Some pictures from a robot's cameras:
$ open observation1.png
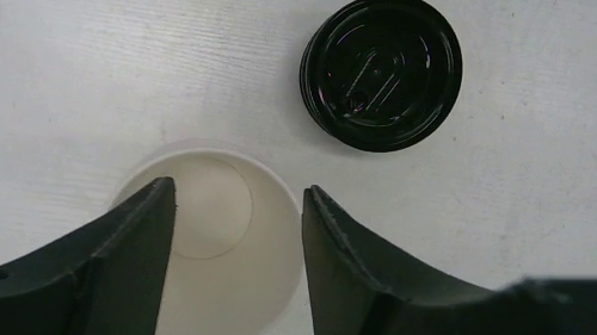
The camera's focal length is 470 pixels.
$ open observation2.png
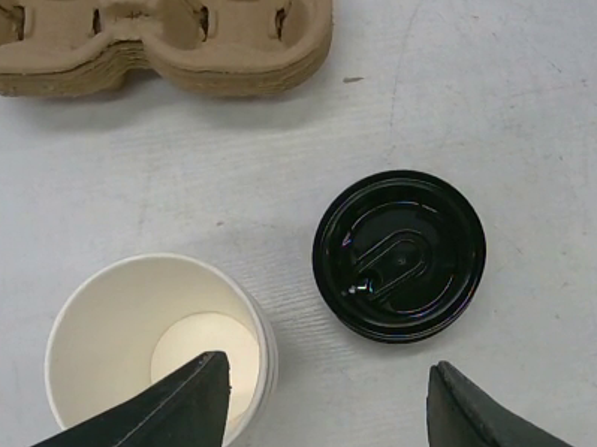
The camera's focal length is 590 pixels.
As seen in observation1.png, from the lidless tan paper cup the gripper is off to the right.
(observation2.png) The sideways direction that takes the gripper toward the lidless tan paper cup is left.
